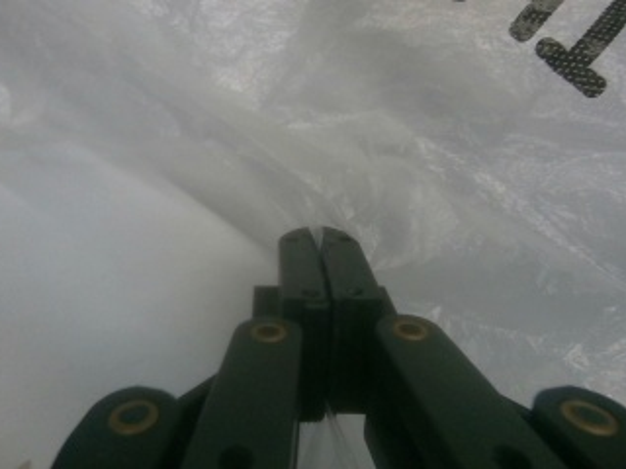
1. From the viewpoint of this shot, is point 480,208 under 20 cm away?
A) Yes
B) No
A)
